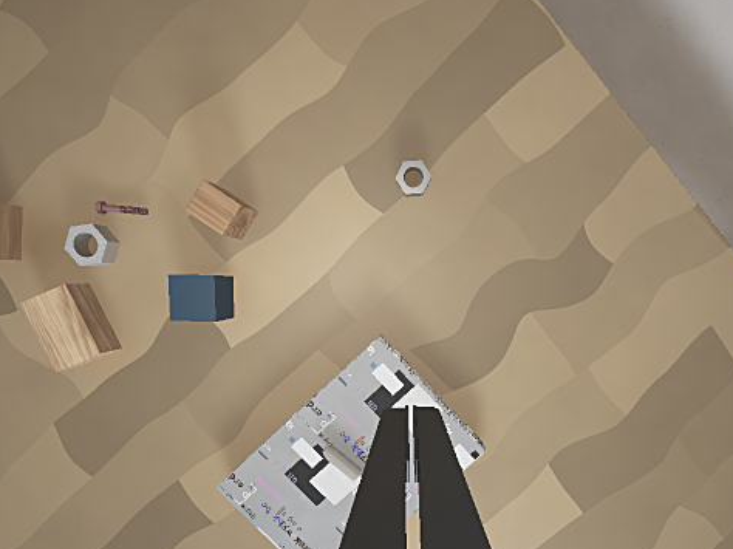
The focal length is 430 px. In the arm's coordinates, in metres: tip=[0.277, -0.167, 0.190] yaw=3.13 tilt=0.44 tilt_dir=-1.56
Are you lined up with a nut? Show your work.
Nut: at (405, 170)
Going straight down, the gripper lands at: (411, 319)
Error right in the picture ≈ -0.002 m
Error up in the picture ≈ 0.123 m
Picture right, in the arm's axes = (cos(yaw), sin(yaw)) = (cos(3.13), sin(3.13)) = (-1.000, 0.012)
Picture up, in the arm's axes = (-sin(yaw), cos(yaw)) = (-0.012, -1.000)
Move = error right * picture right + error up * picture up = -0.002 * (-1.000, 0.012) + 0.123 * (-0.012, -1.000) = (0.001, -0.123) m
New position = tip + move = (0.277, -0.167) + (0.001, -0.123) = (0.278, -0.290) m
Length of the move = sqrt(0.001^2 + (-0.123)^2) = 0.123 m
Lined up (within 0.02 m)? 0.123 >= 0.02, so no
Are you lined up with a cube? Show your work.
Cube: at (200, 297)
Going straight down, the gripper lands at: (411, 319)
Error right in the picture ≈ -0.167 m
Error up in the picture ≈ 0.022 m
Picture right, in the arm's axes = (cos(yaw), sin(yaw)) = (cos(3.13), sin(3.13)) = (-1.000, 0.012)
Picture up, in the arm's axes = (-sin(yaw), cos(yaw)) = (-0.012, -1.000)
Move = error right * picture right + error up * picture up = -0.167 * (-1.000, 0.012) + 0.022 * (-0.012, -1.000) = (0.167, -0.024) m
New position = tip + move = (0.277, -0.167) + (0.167, -0.024) = (0.444, -0.191) m
Length of the move = sqrt(0.167^2 + (-0.024)^2) = 0.169 m
Lined up (within 0.02 m)? 0.169 >= 0.02, so no
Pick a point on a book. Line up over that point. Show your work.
Book: at (308, 481)
Going straight down, the gripper lands at: (411, 319)
Error right in the picture ≈ -0.091 m
Error up in the picture ≈ -0.141 m
Picture right, in the arm's axes = (cos(yaw), sin(yaw)) = (cos(3.13), sin(3.13)) = (-1.000, 0.012)
Picture up, in the arm's axes = (-sin(yaw), cos(yaw)) = (-0.012, -1.000)
Move = error right * picture right + error up * picture up = -0.091 * (-1.000, 0.012) + (-0.141) * (-0.012, -1.000) = (0.093, 0.140) m
New position = tip + move = (0.277, -0.167) + (0.093, 0.140) = (0.370, -0.027) m
Length of the move = sqrt(0.093^2 + 0.140^2) = 0.168 m
Lined up already (within 0.02 m)? 0.168 >= 0.02, so no
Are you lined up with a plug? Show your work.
Plug: at (342, 463)
Going straight down, the gripper lands at: (411, 319)
Error right in the picture ≈ -0.059 m
Error up in the picture ≈ -0.119 m
Picture right, in the arm's axes = (cos(yaw), sin(yaw)) = (cos(3.13), sin(3.13)) = (-1.000, 0.012)
Picture up, in the arm's axes = (-sin(yaw), cos(yaw)) = (-0.012, -1.000)
Move = error right * picture right + error up * picture up = -0.059 * (-1.000, 0.012) + (-0.119) * (-0.012, -1.000) = (0.060, 0.118) m
New position = tip + move = (0.277, -0.167) + (0.060, 0.118) = (0.337, -0.049) m
Length of the move = sqrt(0.060^2 + 0.118^2) = 0.132 m
Lined up (within 0.02 m)? 0.132 >= 0.02, so no
